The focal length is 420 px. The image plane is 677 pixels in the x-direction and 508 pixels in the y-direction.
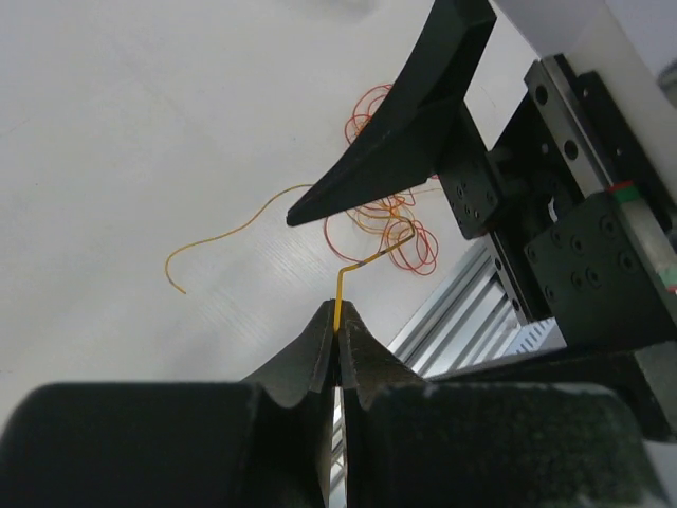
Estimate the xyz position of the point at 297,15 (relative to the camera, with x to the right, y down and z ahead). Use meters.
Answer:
(-0.038, -0.328, 0.540)

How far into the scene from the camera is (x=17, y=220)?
1.358 feet

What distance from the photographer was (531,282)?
17.6 centimetres

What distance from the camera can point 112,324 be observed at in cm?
42.3

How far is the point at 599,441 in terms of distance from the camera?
2.9 centimetres

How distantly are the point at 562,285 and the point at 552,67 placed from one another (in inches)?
2.74

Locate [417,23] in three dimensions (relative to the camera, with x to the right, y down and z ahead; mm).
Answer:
(133, -351, 594)

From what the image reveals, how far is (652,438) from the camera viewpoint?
4.10 inches

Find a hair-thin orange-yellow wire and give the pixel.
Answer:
(366,257)

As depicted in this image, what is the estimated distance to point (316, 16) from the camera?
0.548 m

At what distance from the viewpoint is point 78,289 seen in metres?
0.419

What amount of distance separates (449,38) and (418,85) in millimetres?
19

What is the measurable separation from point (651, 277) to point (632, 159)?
0.034 m

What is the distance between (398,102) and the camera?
0.153m

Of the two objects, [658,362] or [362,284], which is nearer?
[658,362]

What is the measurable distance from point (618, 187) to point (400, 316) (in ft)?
1.359

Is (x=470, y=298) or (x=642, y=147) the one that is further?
(x=470, y=298)

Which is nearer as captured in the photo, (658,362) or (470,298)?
(658,362)
